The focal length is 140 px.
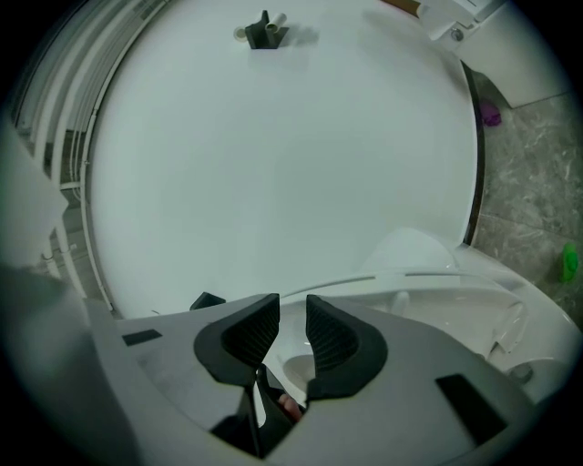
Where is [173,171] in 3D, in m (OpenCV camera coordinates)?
(-0.422, -0.206, 0.383)

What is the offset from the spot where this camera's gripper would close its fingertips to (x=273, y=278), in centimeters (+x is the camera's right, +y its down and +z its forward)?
(-5.1, 11.3, 33.2)

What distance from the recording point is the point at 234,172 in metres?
0.373

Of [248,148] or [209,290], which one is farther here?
[209,290]

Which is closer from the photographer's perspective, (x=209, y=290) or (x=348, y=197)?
(x=348, y=197)

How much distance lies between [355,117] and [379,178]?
19.2 centimetres

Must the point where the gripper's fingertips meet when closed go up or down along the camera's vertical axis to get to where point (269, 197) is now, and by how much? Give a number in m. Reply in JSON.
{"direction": "up", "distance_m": 0.141}

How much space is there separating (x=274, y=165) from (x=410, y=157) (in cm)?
42.0

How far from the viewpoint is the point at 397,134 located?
0.308 metres

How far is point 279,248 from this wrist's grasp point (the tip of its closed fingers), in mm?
308

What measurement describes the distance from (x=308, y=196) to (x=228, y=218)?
25.2 centimetres

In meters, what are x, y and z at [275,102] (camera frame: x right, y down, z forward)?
(-0.047, -0.373, 0.319)

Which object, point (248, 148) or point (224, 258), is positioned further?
point (224, 258)

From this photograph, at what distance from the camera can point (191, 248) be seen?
17.37 inches

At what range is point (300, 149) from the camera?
34.6 cm

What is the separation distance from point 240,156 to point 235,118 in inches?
5.04

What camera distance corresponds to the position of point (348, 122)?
1.041 ft

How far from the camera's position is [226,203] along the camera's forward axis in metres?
0.395

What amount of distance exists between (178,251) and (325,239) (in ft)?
1.814

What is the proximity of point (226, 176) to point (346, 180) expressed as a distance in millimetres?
349

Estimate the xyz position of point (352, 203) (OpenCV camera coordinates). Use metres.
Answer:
(0.171, -0.072, 0.366)

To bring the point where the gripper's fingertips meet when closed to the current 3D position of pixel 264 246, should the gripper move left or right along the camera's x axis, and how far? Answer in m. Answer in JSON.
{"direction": "left", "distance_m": 0.075}

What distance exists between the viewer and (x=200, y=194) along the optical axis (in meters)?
0.394

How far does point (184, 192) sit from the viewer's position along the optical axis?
39.7 centimetres

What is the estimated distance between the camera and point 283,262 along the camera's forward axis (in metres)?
0.422
